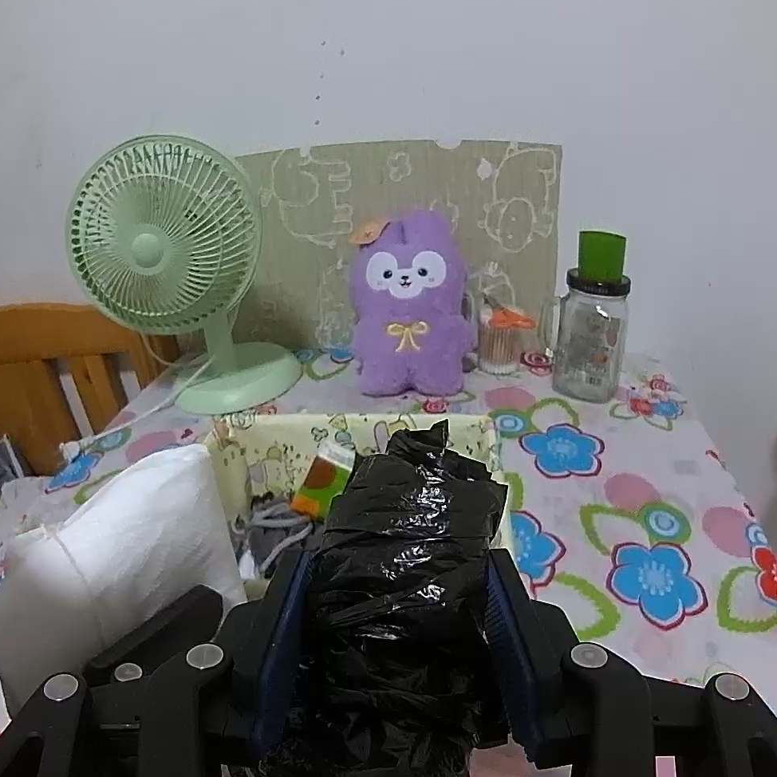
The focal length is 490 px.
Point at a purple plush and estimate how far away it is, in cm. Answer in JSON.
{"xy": [414, 336], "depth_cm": 52.8}
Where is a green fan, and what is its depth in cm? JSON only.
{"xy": [161, 221], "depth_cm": 39.3}
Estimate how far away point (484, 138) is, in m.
0.511
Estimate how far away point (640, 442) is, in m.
0.459
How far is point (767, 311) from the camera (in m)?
0.556
